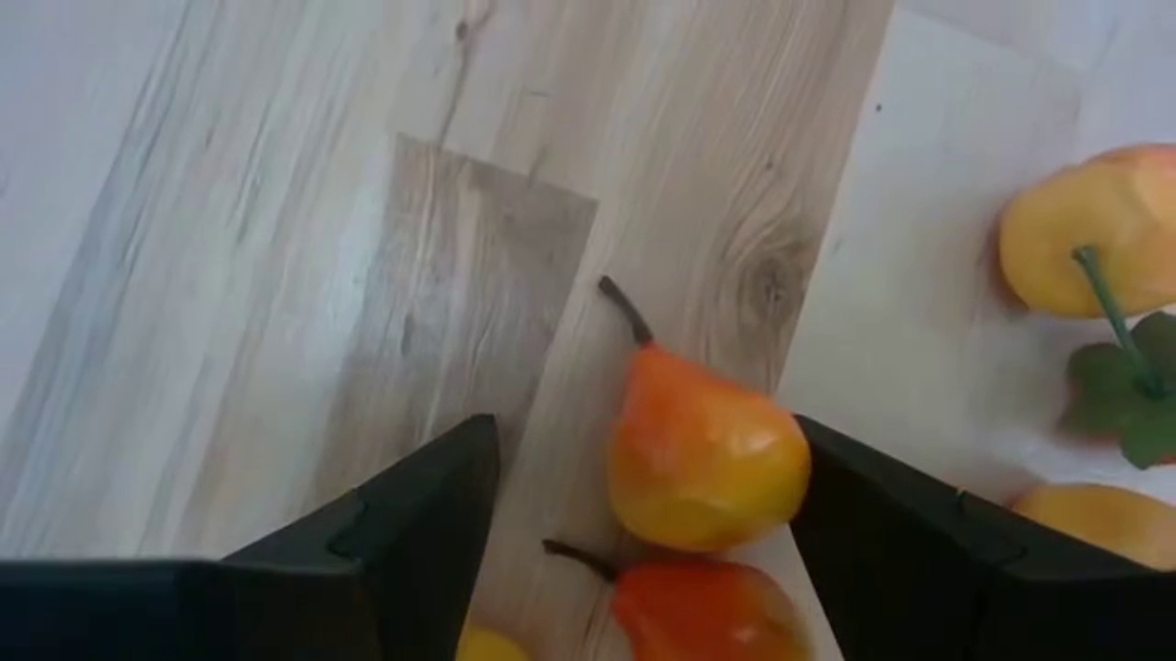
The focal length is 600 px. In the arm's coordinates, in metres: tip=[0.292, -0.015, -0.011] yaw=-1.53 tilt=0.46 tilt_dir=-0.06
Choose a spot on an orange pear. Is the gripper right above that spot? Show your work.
Orange pear: at (704, 450)
Where the gripper would land: (646, 440)
Offset right in the picture ~ 0.006 m
Offset up in the picture ~ 0.000 m
Picture right, in the arm's axes = (cos(yaw), sin(yaw)) = (cos(-1.53), sin(-1.53)) = (0.041, -0.999)
Picture up, in the arm's axes = (-sin(yaw), cos(yaw)) = (0.999, 0.041)
Move = offset right * picture right + offset up * picture up = 0.006 * (0.041, -0.999) + 0.000 * (0.999, 0.041) = (0.000, -0.006) m
Goal = tip + move = (0.292, -0.015) + (0.000, -0.006) = (0.292, -0.021) m
Distance to move = sqrt(0.000**2 + (-0.006)**2) = 0.006 m
Lined up (within 0.02 m)? 0.006 < 0.02, so yes
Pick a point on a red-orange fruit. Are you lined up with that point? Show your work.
Red-orange fruit: at (708, 616)
Where the gripper would land: (646, 440)
Offset right in the picture ~ 0.008 m
Offset up in the picture ~ -0.027 m
Picture right, in the arm's axes = (cos(yaw), sin(yaw)) = (cos(-1.53), sin(-1.53)) = (0.041, -0.999)
Picture up, in the arm's axes = (-sin(yaw), cos(yaw)) = (0.999, 0.041)
Move = offset right * picture right + offset up * picture up = 0.008 * (0.041, -0.999) + (-0.027) * (0.999, 0.041) = (-0.027, -0.009) m
Goal = tip + move = (0.292, -0.015) + (-0.027, -0.009) = (0.265, -0.024) m
Distance to move = sqrt((-0.027)**2 + (-0.009)**2) = 0.028 m
Lined up (within 0.02 m)? 0.028 >= 0.02, so no
